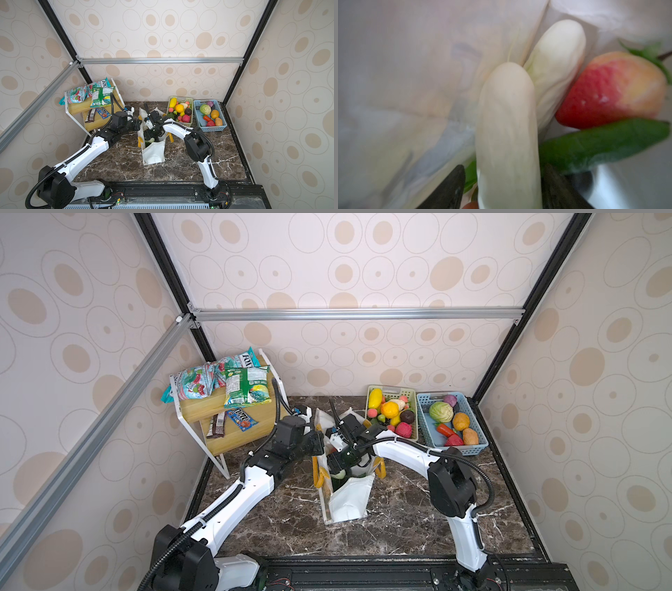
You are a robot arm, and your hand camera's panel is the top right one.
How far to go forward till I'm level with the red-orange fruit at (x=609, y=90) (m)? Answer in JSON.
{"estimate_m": 0.010}
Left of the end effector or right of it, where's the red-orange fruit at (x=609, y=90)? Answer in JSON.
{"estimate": "right"}
